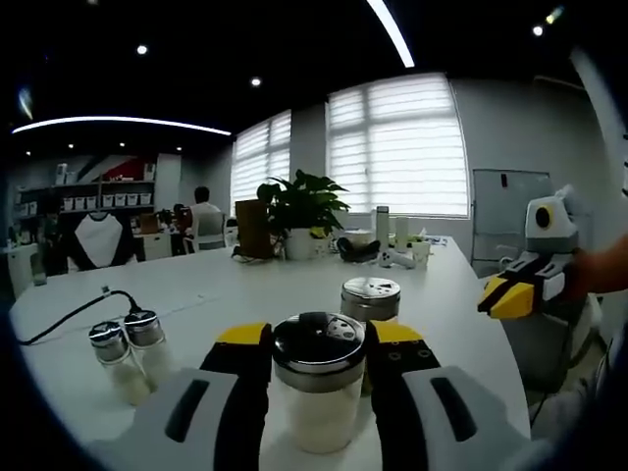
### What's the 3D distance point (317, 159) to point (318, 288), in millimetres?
Roughly 2445 millimetres in a straight line.

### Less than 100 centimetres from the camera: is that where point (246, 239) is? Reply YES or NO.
YES

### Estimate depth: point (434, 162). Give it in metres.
Roughly 1.872 metres.

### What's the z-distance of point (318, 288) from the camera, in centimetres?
Around 49.7 centimetres.

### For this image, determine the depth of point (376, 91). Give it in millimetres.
Estimated at 2118 millimetres.

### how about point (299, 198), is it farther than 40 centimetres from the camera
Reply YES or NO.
YES

